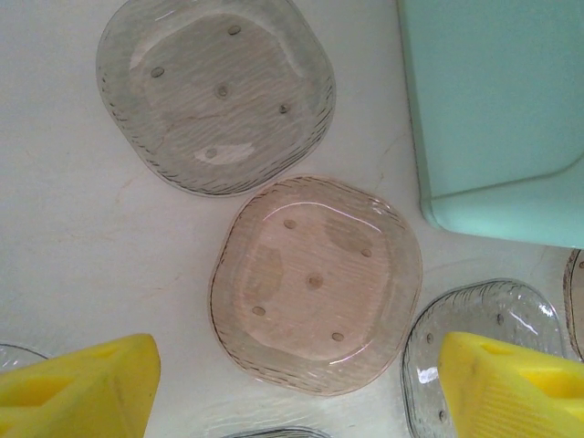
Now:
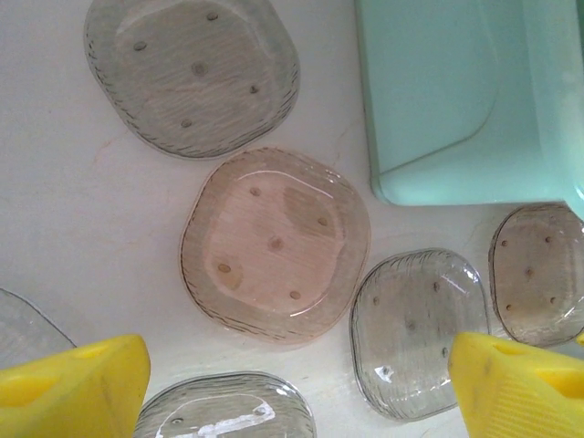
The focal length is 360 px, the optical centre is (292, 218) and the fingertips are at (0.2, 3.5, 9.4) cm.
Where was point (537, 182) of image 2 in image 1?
out of view
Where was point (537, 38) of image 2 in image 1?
out of view
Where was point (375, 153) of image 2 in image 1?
[425, 175]
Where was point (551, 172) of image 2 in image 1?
out of view
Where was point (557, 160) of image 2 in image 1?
out of view
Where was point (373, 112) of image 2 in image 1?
[422, 126]
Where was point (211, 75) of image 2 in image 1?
[236, 96]
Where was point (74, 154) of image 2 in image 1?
[94, 197]
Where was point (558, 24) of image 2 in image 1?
out of view
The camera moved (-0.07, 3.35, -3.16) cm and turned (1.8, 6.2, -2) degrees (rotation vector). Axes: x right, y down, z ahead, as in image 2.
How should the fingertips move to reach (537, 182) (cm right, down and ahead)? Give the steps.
Same point in image 1: out of view, so can't triangulate
Depth by eye ≈ 15.8 cm
Right of the camera = (x - centre x) * depth / focal length = (537 - 292) * 15.8 / 360 = 10.8 cm
Down from the camera = (y - centre y) * depth / focal length = (182 - 218) * 15.8 / 360 = -1.6 cm
From the fingertips = (right, down, depth) - fingertips = (10.8, -1.6, 15.8) - (0.2, 3.5, 9.4) = (10.6, -5.1, 6.4) cm
Between the fingers? no
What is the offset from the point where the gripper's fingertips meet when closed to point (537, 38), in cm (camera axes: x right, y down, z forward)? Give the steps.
Same point in image 1: out of view, so can't triangulate
Depth by eye ≈ 14.2 cm
Right of the camera ≈ 9.8 cm
Down from the camera ≈ -7.2 cm
From the fingertips = (right, down, depth) - fingertips = (9.8, -7.2, 14.2) - (0.2, 3.5, 9.4) = (9.6, -10.7, 4.8) cm
Between the fingers? no
